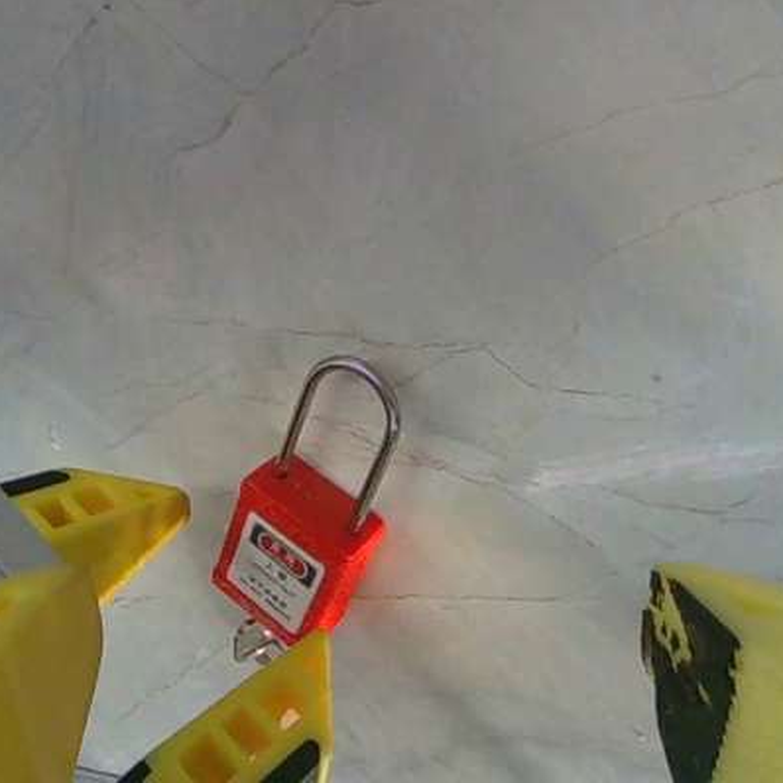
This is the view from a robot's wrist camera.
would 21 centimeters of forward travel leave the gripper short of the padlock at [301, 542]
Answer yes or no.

no

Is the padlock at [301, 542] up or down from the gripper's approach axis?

down

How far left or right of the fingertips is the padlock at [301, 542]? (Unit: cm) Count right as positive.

-1.7

